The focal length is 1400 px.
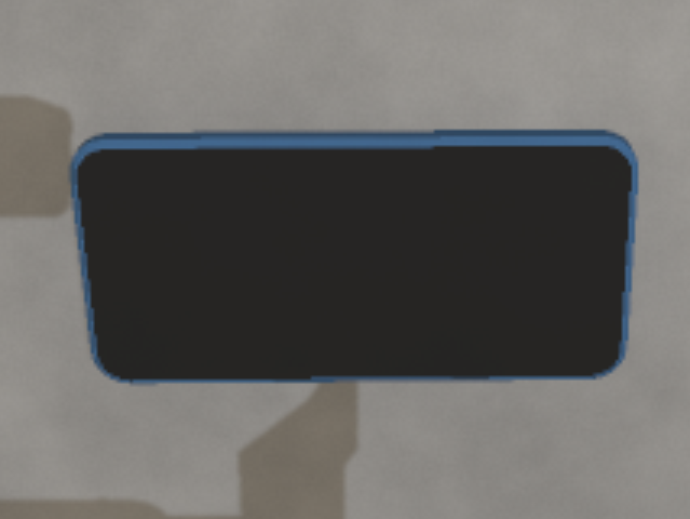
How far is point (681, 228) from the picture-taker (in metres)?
0.362

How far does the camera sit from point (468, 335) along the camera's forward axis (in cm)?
36.8

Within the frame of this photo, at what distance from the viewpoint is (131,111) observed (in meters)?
0.356

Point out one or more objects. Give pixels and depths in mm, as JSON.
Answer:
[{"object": "phone", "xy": [357, 254], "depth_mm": 360}]

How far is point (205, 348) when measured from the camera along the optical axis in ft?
1.224
